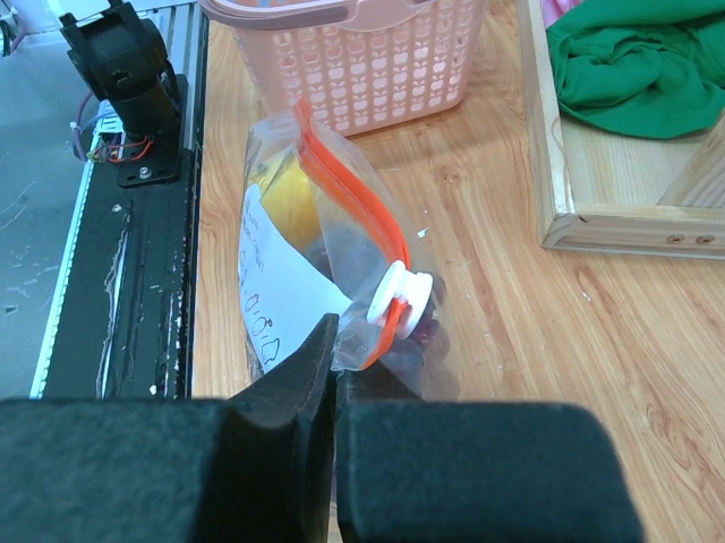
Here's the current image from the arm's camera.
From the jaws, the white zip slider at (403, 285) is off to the right as seen in the photo.
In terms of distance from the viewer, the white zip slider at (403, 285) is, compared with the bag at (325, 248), closer.
